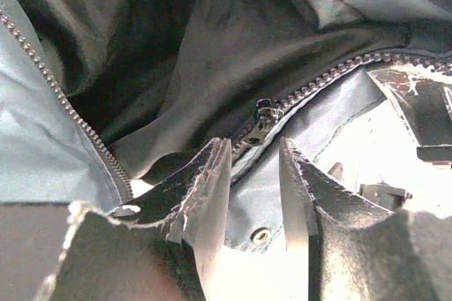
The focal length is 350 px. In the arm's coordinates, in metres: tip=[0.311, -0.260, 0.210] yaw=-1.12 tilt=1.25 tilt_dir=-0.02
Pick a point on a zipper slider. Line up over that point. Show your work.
Zipper slider: at (267, 116)
Going straight down, the gripper lands at: (253, 144)
Error right in the image ≈ -0.008 m (measured parallel to the ground, though from here the point appears right of the landing spot)
Error up in the image ≈ 0.012 m
Image right, in the arm's axes = (cos(yaw), sin(yaw)) = (cos(-1.12), sin(-1.12)) = (0.436, -0.900)
Image up, in the arm's axes = (-sin(yaw), cos(yaw)) = (0.900, 0.436)
Move = error right × image right + error up × image up = -0.008 × (0.436, -0.900) + 0.012 × (0.900, 0.436) = (0.007, 0.012) m
Target = tip + move = (0.311, -0.260) + (0.007, 0.012) = (0.318, -0.248) m
Length of the move = √(0.007² + 0.012²) = 0.014 m
Lined up already (within 0.02 m)? 0.014 < 0.02, so yes
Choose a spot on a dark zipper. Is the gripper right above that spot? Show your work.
Dark zipper: at (118, 174)
Going straight down, the gripper lands at: (253, 144)
Error right in the image ≈ 0.002 m
Error up in the image ≈ -0.018 m
Image right, in the arm's axes = (cos(yaw), sin(yaw)) = (cos(-1.12), sin(-1.12)) = (0.436, -0.900)
Image up, in the arm's axes = (-sin(yaw), cos(yaw)) = (0.900, 0.436)
Move = error right × image right + error up × image up = 0.002 × (0.436, -0.900) + (-0.018) × (0.900, 0.436) = (-0.015, -0.010) m
Target = tip + move = (0.311, -0.260) + (-0.015, -0.010) = (0.296, -0.270) m
Length of the move = √((-0.015)² + (-0.010)²) = 0.018 m
Lined up (within 0.02 m)? 0.018 < 0.02, so yes
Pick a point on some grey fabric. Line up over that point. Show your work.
Grey fabric: at (33, 155)
Going straight down, the gripper lands at: (253, 144)
Error right in the image ≈ -0.040 m
Error up in the image ≈ -0.006 m
Image right, in the arm's axes = (cos(yaw), sin(yaw)) = (cos(-1.12), sin(-1.12)) = (0.436, -0.900)
Image up, in the arm's axes = (-sin(yaw), cos(yaw)) = (0.900, 0.436)
Move = error right × image right + error up × image up = -0.040 × (0.436, -0.900) + (-0.006) × (0.900, 0.436) = (-0.023, 0.033) m
Target = tip + move = (0.311, -0.260) + (-0.023, 0.033) = (0.288, -0.227) m
Length of the move = √((-0.023)² + 0.033²) = 0.040 m
Lined up already (within 0.02 m)? 0.040 ≥ 0.02, so no
